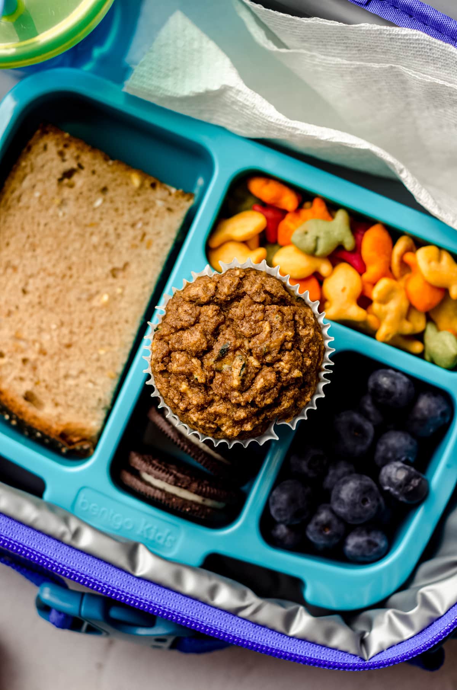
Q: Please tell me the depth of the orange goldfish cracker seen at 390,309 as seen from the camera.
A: The estimated depth of the orange goldfish cracker seen at 390,309 from the camera is 312 millimetres.
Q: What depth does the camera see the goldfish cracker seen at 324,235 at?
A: The range from the camera to the goldfish cracker seen at 324,235 is 312 millimetres.
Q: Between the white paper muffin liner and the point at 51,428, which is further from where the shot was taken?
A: From the camera's viewpoint, the farther of the point at 51,428 and the white paper muffin liner is the point at 51,428.
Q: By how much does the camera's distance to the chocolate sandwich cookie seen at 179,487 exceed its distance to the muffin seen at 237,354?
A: Measured from the camera, the chocolate sandwich cookie seen at 179,487 sits behind the muffin seen at 237,354 by 44 millimetres.
